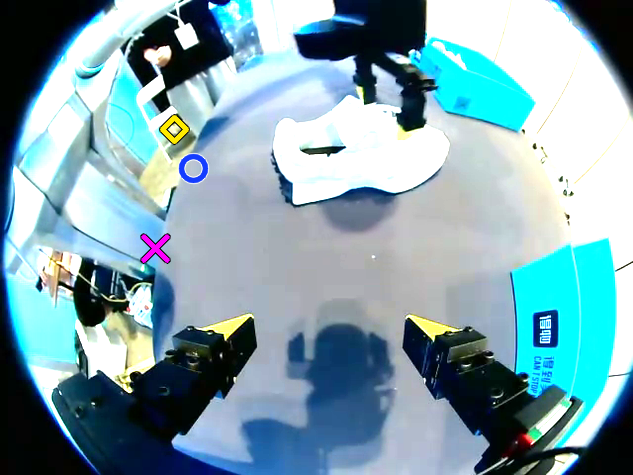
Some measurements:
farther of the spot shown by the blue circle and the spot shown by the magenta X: The spot shown by the magenta X.
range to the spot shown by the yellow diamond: 1.74m.
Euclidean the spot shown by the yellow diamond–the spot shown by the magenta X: 2.25m.
